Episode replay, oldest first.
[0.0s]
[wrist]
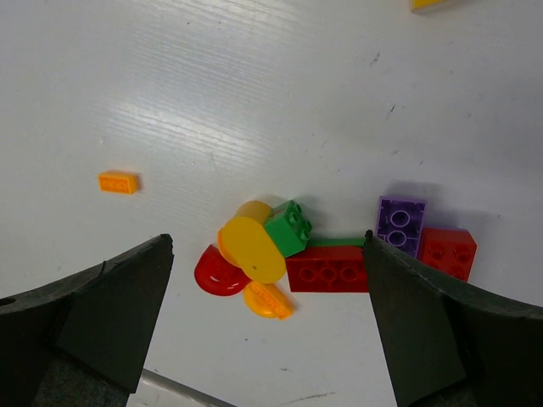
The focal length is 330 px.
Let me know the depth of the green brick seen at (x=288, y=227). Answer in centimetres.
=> 24.9 centimeters
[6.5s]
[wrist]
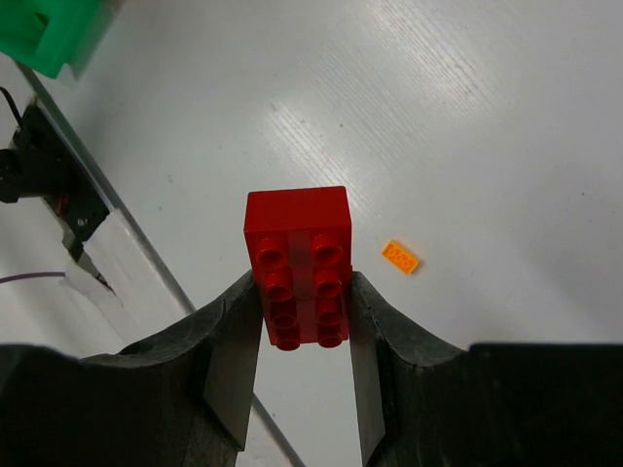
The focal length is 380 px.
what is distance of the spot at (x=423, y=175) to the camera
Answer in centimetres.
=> 33.6 centimeters
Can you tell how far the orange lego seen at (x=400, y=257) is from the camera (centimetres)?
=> 34.6 centimeters
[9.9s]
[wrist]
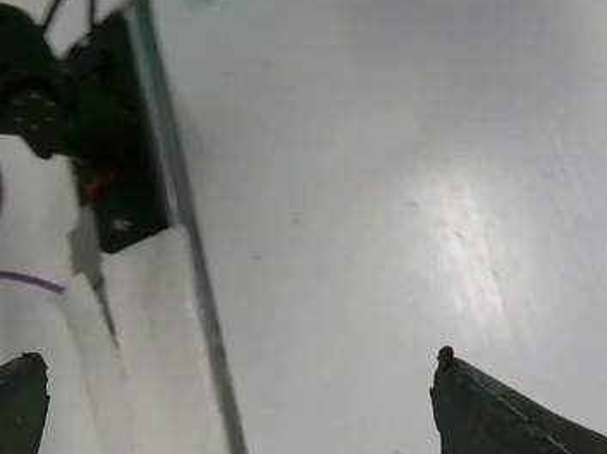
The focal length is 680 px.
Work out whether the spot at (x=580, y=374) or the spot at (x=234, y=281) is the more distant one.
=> The spot at (x=234, y=281)
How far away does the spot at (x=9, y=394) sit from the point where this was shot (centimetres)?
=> 12.3 centimeters
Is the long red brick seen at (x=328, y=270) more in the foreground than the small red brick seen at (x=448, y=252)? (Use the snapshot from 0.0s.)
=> No
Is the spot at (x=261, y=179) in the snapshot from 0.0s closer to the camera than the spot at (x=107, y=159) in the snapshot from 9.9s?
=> Yes
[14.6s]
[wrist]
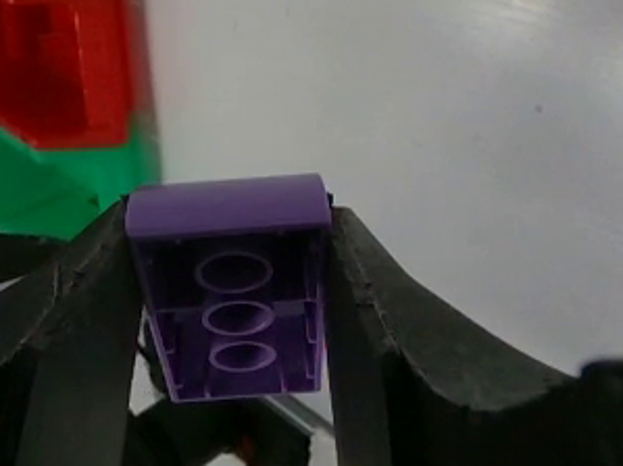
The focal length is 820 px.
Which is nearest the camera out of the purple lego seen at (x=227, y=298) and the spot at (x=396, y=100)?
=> The purple lego seen at (x=227, y=298)
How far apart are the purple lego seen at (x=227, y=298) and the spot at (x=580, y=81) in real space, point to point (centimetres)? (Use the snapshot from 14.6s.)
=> 24.6 centimeters
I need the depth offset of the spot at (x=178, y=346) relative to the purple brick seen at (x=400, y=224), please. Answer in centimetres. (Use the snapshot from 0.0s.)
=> 13.9 centimeters
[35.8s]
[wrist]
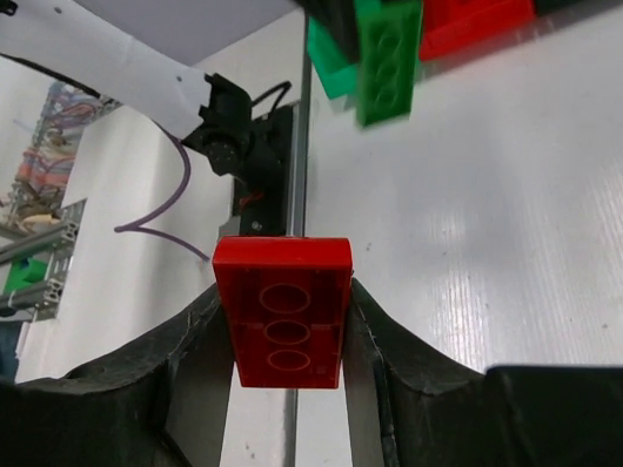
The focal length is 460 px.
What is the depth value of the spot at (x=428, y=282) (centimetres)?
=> 44.2 centimeters
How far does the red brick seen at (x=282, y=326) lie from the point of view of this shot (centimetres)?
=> 12.8 centimeters
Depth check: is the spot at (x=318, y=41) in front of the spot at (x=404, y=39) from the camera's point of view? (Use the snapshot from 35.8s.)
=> No
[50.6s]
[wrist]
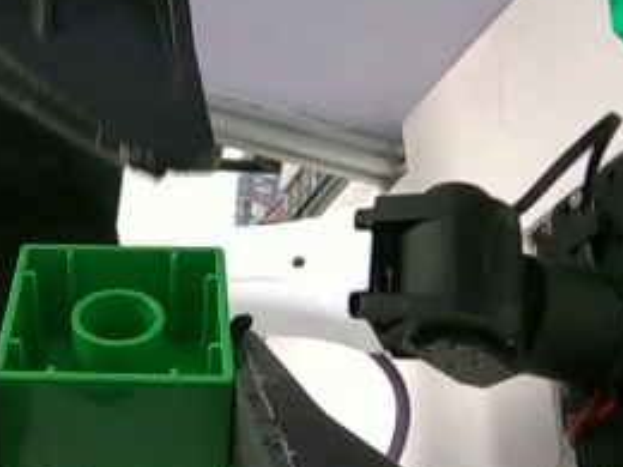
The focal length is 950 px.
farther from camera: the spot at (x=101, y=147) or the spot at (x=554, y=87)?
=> The spot at (x=554, y=87)
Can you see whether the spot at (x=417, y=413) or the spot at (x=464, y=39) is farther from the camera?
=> The spot at (x=464, y=39)
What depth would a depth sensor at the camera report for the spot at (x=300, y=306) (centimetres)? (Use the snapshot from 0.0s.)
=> 31.5 centimeters
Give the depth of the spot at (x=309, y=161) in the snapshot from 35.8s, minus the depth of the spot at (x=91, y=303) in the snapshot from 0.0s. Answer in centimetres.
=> 50.8 centimeters
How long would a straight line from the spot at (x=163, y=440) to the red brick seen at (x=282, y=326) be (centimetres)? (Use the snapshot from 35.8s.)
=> 5.6 centimeters
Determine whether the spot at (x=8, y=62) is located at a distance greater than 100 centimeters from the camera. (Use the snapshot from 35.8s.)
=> Yes
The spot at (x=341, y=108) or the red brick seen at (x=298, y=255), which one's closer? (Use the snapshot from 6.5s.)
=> The red brick seen at (x=298, y=255)
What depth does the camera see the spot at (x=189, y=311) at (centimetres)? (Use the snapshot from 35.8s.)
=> 11.0 centimeters
